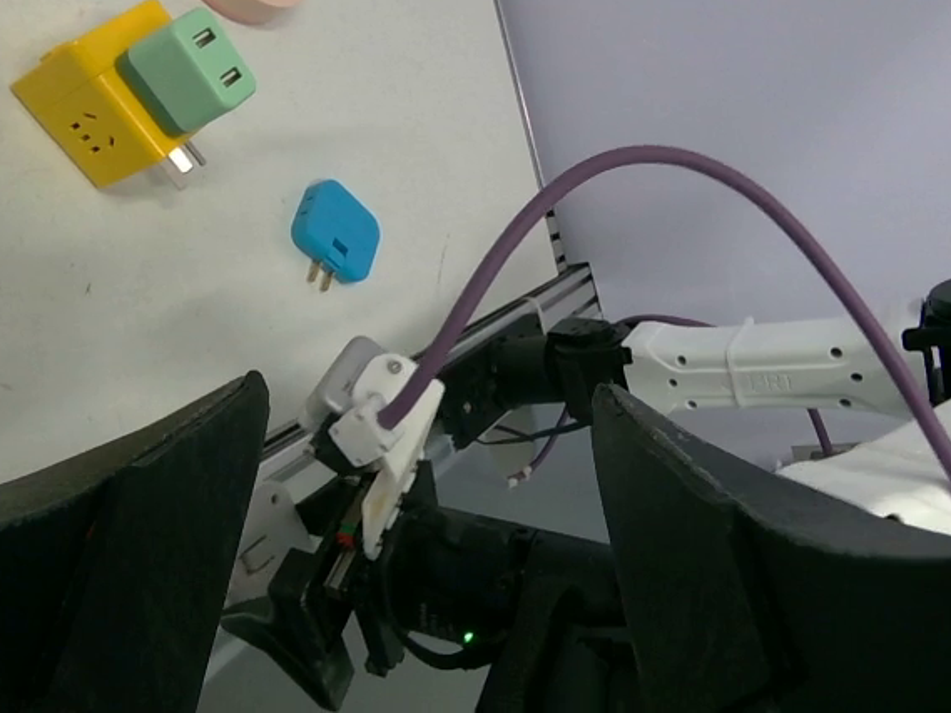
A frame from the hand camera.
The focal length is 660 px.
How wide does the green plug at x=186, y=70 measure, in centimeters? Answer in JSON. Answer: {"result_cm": 4.8}
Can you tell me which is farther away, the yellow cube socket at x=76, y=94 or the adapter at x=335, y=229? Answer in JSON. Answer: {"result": "adapter"}
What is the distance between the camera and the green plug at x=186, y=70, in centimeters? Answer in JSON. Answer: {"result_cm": 26.9}
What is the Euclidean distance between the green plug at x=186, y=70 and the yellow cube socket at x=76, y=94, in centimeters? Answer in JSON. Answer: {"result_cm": 6.0}
